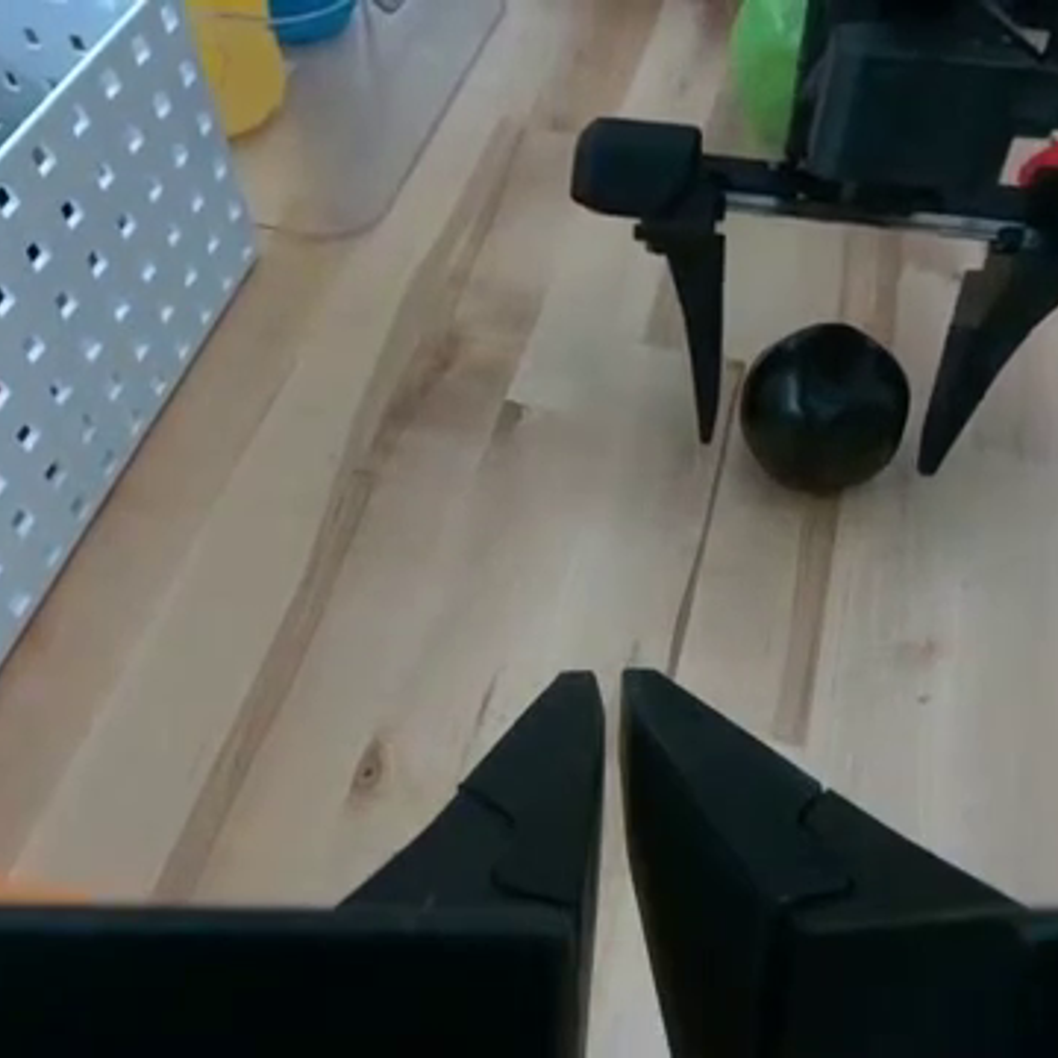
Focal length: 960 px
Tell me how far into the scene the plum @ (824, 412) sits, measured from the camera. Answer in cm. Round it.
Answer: Roughly 31 cm from the viewpoint.
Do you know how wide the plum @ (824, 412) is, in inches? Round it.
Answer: I'd estimate 2 in.
